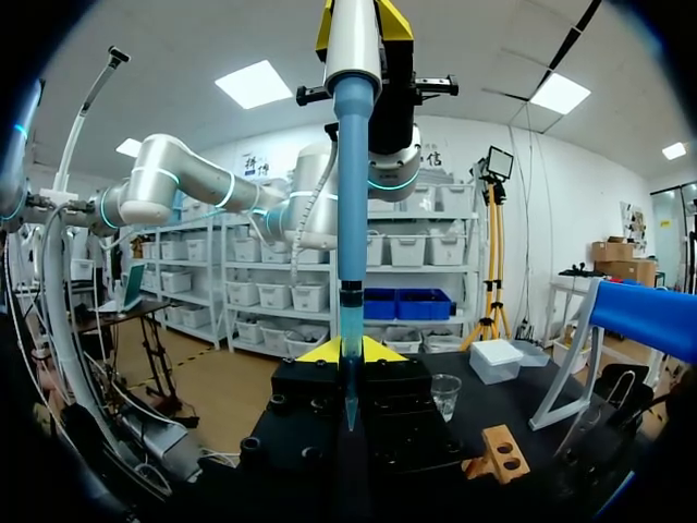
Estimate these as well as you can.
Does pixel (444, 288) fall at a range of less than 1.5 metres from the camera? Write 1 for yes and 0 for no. 0
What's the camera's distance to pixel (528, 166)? It's roughly 200.1 centimetres from the lens.
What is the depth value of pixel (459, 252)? About 162.3 centimetres.
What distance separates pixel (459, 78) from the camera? Roughly 148.5 centimetres.
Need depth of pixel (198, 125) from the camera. Its depth is about 210.6 centimetres.
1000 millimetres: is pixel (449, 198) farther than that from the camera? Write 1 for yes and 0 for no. 1
